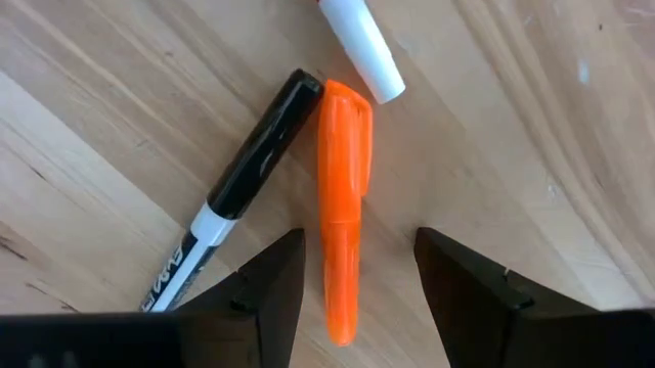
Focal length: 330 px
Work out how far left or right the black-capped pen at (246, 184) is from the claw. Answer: Should be 3.5 cm to the left.
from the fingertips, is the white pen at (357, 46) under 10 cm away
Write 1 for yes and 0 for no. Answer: 1
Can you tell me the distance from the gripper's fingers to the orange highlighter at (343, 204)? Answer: 2.0 cm away.
